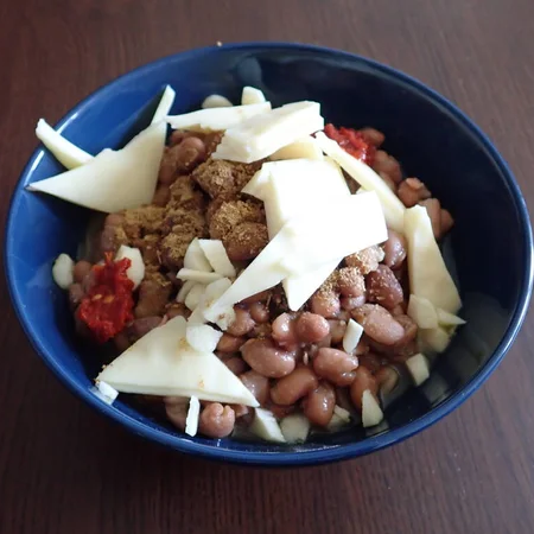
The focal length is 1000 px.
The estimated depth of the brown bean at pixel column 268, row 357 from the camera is 290 mm.
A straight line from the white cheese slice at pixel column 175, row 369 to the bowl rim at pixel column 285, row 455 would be 44 mm long.
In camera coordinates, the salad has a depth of 287 mm.
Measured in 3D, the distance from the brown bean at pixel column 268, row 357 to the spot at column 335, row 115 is 106 mm.
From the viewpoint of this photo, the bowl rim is 265 mm away.
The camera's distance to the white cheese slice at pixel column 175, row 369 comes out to 288 mm.
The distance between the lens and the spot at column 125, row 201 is 330 mm.
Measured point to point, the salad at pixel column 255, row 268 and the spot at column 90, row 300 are 55 mm apart.
